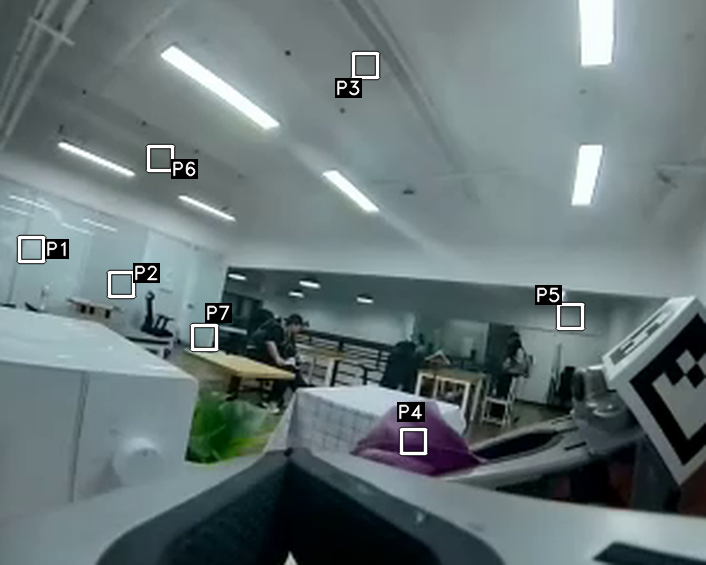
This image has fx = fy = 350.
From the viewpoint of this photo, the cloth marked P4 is 22 centimeters away.
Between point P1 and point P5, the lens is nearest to point P1.
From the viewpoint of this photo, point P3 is 304 centimeters away.
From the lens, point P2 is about 488 centimeters away.
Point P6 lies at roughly 497 centimeters from the camera.
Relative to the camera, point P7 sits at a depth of 577 centimeters.
